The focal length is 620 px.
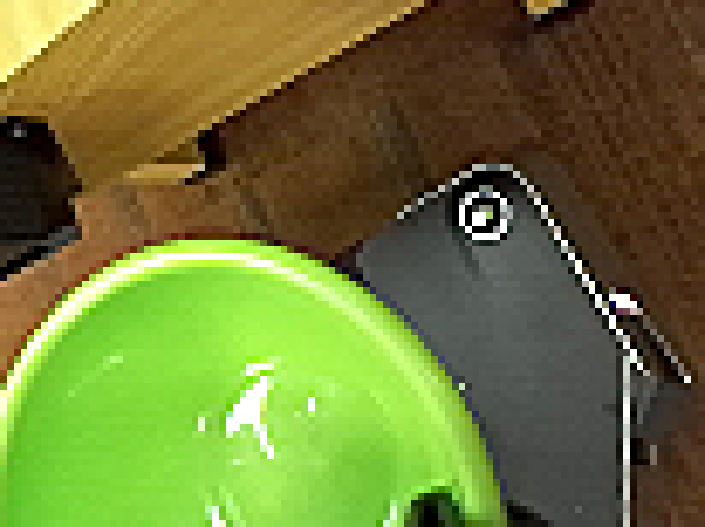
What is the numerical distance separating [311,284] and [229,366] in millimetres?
45

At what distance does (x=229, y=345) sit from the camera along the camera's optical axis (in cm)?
17.4

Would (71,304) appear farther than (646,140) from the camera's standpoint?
No

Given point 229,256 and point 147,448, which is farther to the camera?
point 147,448

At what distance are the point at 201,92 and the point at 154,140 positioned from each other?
0.06 metres

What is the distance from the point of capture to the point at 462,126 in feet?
3.13

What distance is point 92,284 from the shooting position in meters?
0.16

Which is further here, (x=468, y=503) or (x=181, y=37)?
(x=181, y=37)

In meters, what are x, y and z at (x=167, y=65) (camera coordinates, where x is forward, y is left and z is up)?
(0.268, 0.080, 0.086)

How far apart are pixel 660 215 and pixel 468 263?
1.108ft

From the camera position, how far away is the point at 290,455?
17.6 cm

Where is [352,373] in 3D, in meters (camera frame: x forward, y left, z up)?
(0.161, 0.000, -0.028)

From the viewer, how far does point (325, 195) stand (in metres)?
1.09

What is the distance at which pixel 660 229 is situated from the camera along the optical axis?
0.84 meters

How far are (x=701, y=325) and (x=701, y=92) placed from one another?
0.31 m

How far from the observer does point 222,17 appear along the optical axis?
0.789 feet

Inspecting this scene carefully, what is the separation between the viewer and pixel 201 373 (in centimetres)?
17.7

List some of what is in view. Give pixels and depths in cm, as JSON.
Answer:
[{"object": "bright green bowl", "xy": [222, 420], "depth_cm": 18.1}]
